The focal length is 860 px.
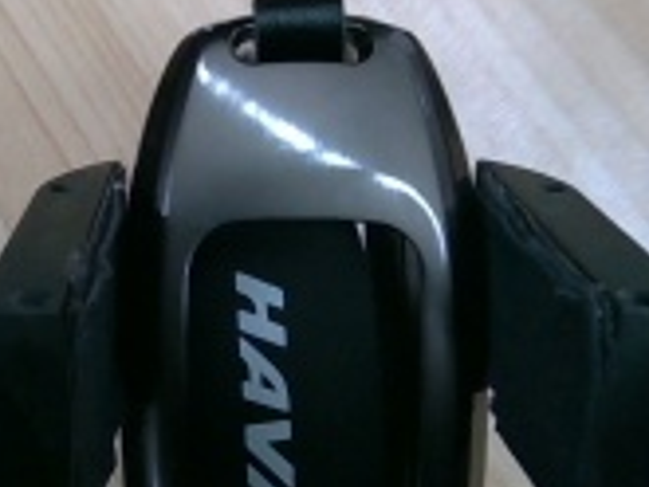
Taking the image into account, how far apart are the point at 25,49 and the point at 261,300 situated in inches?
4.24

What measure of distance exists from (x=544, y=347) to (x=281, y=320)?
0.026m

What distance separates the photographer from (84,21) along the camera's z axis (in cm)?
17.0

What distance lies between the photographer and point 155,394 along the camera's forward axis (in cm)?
8.9

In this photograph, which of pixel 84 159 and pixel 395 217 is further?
pixel 84 159

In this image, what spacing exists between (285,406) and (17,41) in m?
0.116

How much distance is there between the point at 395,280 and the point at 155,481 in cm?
3.2

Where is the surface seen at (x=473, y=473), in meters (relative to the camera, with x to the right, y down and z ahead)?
(0.015, 0.024, 0.093)

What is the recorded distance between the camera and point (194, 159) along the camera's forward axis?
0.298 ft

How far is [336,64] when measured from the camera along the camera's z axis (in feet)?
0.319

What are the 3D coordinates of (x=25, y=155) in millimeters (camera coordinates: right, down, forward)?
(-61, -18, 168)

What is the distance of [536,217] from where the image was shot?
90 millimetres

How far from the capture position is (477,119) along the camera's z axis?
0.167 metres

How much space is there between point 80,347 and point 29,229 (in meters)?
0.017

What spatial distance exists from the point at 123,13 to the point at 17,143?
3.4 cm

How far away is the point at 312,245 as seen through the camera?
9.0 cm

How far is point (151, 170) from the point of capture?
9.2 cm

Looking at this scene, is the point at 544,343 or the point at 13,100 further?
the point at 13,100

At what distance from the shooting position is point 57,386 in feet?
0.234

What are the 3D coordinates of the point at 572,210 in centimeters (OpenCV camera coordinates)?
(2.5, -0.4, 9.1)

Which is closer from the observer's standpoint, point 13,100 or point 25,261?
point 25,261
